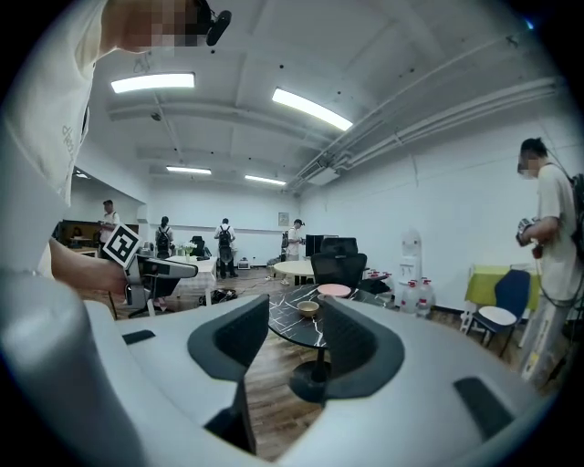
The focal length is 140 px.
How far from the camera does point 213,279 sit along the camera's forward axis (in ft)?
4.32

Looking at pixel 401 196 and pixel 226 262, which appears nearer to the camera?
pixel 401 196

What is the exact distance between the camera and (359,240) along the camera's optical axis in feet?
9.58

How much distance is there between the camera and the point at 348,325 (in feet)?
0.21

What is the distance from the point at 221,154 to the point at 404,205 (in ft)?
14.87

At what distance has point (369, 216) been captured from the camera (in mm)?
2739

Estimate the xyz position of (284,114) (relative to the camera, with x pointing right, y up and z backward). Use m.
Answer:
(-0.184, 2.273, -2.222)

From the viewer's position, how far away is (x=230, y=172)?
4162 millimetres

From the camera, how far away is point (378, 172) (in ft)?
8.27

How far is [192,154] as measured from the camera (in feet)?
10.01

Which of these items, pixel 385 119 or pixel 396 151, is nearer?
pixel 385 119

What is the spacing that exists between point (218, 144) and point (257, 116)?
4.830 ft

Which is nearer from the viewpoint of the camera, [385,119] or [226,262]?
[385,119]

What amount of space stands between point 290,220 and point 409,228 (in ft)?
13.57

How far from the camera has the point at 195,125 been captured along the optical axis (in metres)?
2.17

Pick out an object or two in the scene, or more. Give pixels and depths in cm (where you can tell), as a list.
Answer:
- bowl (308,308)
- plate (333,290): 99.8 cm

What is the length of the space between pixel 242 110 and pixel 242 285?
3665 mm

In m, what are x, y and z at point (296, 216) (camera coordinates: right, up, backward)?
(0.100, 0.580, -5.599)
